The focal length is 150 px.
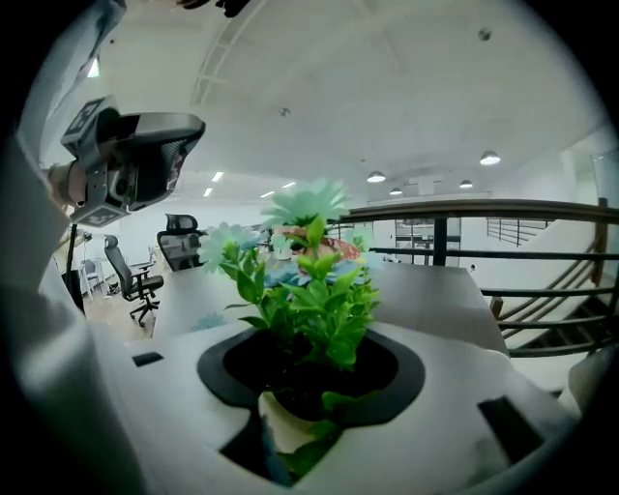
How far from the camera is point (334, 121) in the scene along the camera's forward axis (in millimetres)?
3023

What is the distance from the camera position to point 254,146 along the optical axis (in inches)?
111.81

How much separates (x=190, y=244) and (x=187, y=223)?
194mm

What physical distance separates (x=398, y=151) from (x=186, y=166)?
6.045 m

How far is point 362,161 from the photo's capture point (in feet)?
16.107

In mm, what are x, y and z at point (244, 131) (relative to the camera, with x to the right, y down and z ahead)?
(-1376, -2408, 2524)

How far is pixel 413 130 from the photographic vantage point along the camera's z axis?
292.9 centimetres

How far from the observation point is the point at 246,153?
2.803 m

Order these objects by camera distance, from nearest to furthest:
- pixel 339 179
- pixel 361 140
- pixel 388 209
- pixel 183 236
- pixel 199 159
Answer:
pixel 388 209
pixel 183 236
pixel 199 159
pixel 361 140
pixel 339 179

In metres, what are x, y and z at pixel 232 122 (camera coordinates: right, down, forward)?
(-1.557, -2.508, 2.276)

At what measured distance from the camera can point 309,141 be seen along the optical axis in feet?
11.654

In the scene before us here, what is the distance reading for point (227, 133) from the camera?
235.0cm

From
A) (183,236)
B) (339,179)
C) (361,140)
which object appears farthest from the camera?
(339,179)

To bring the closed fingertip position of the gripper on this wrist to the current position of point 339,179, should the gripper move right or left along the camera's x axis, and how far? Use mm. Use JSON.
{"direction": "right", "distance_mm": 1148}

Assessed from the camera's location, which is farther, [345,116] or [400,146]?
[400,146]

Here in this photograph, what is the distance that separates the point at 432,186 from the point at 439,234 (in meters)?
6.336

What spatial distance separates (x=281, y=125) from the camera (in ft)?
9.514

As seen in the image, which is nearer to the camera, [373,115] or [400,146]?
[373,115]

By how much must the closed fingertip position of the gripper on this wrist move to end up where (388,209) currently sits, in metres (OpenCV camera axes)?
(0.417, -0.234, 0.582)

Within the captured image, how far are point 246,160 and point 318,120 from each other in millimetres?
2040

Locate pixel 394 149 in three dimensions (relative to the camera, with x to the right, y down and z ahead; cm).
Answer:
(286.4, -319.2, 398.6)

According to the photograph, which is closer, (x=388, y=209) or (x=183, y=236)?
(x=388, y=209)

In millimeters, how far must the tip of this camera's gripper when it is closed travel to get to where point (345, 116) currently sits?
4292

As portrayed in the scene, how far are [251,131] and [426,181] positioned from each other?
6.322 meters

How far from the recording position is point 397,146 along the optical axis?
12.495 ft

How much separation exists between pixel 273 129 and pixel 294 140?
65.7cm
